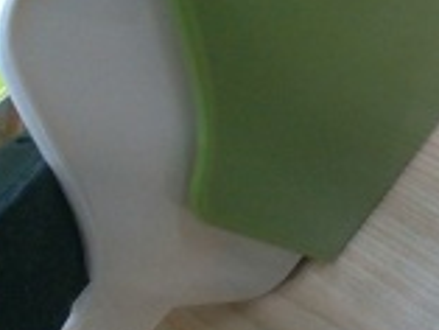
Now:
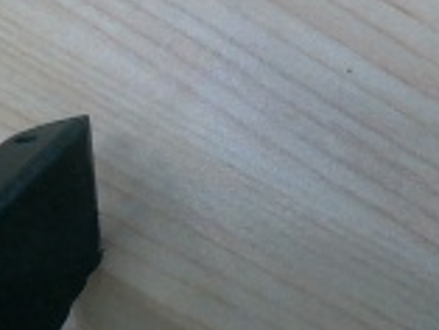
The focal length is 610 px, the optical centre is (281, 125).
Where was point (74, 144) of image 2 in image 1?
on the gripper
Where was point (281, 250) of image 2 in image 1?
out of view
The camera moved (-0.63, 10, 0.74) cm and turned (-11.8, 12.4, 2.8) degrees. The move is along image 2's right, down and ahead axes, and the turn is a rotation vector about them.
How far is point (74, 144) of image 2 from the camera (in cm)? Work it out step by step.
Same point in image 1: it moves with the camera, so can't triangulate
Depth ≈ 7.8 cm
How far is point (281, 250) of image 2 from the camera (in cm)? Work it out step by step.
Same point in image 1: out of view, so can't triangulate
Depth ≈ 10.0 cm
